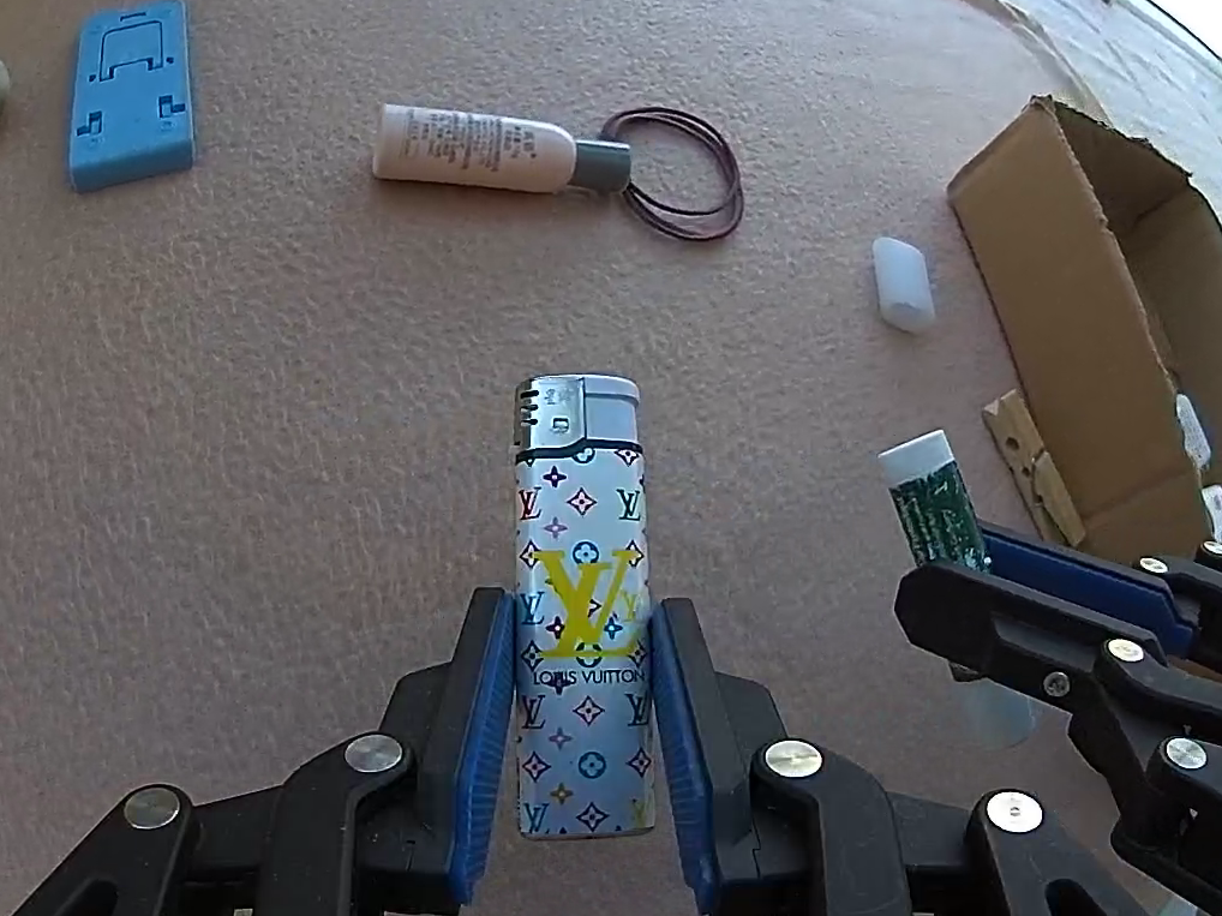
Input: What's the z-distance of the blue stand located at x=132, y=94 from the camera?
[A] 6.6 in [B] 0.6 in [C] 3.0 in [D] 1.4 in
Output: A
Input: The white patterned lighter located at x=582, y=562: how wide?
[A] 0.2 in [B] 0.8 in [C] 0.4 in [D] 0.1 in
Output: B
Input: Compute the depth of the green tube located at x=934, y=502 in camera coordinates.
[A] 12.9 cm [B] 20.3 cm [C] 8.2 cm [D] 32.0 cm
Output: A
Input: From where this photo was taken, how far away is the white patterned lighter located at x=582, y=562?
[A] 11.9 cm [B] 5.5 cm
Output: A
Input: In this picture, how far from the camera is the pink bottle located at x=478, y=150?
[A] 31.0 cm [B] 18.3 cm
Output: B
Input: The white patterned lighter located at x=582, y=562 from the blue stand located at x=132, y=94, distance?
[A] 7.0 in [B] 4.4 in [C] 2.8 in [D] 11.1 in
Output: A
